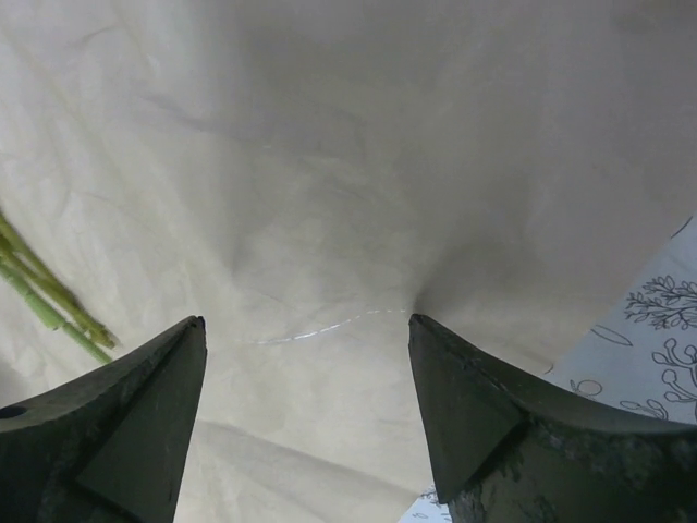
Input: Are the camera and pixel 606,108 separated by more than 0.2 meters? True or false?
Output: False
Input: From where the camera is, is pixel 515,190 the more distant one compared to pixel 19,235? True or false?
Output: False
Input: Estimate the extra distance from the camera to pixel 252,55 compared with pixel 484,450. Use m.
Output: Around 0.040 meters, I think.
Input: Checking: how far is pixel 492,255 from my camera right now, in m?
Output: Roughly 0.139 meters from the viewpoint.
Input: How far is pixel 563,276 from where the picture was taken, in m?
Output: I'd estimate 0.136 meters.
